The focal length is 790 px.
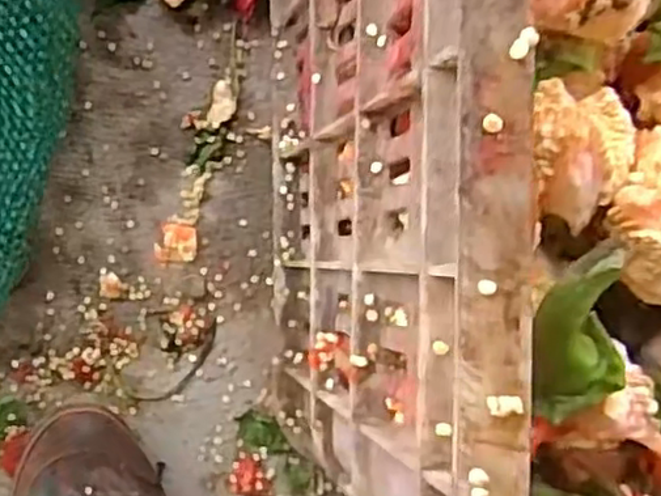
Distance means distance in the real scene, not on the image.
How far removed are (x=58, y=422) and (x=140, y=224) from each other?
0.411 ft

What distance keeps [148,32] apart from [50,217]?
0.408ft

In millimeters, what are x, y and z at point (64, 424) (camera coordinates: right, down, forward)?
(-146, 97, 411)

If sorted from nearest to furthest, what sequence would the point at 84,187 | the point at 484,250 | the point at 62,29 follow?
the point at 484,250
the point at 62,29
the point at 84,187

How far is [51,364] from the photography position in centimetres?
44.3

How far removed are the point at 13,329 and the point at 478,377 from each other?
0.324 meters

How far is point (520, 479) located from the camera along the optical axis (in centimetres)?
20.5

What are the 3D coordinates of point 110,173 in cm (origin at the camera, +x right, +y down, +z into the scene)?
(-13.1, -4.5, 45.5)

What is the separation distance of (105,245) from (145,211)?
0.103ft

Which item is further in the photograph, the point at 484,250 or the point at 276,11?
the point at 276,11

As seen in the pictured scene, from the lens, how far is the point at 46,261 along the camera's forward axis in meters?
0.445

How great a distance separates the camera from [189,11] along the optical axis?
0.467m

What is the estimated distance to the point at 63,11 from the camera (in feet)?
1.264

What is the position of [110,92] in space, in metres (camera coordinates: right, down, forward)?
(-0.131, -0.093, 0.457)

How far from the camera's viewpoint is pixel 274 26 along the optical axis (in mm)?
467

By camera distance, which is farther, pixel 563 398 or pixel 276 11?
pixel 276 11

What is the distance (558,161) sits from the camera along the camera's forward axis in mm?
260

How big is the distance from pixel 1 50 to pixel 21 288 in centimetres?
13.9

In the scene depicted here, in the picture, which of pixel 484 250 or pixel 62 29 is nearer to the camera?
pixel 484 250

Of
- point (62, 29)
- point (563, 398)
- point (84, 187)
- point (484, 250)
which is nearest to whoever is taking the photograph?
point (484, 250)

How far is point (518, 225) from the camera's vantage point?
207 millimetres

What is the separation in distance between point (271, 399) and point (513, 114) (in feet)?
0.984

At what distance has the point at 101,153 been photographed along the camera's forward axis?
454 millimetres
